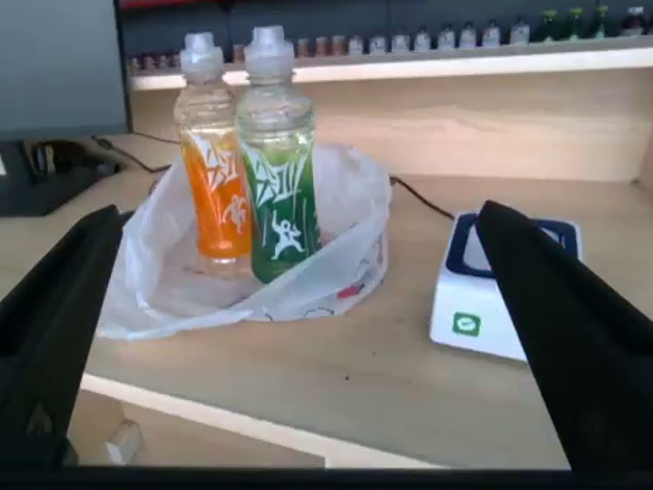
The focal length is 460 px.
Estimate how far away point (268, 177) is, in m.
0.377
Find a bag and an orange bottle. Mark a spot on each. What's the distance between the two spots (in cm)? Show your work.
Bag: at (166, 299), depth ≈ 43.1 cm
Orange bottle: at (207, 103), depth ≈ 42.1 cm
Offset in the image plane ≈ 18.6 cm
Depth offset = 43.1 − 42.1 = 1.0 cm
Straight-line distance = √(offset in the image plane² + depth offset²) = √(18.6² + 1.0²) = 18.6 cm
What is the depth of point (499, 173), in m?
0.671
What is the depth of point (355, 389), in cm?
33.7
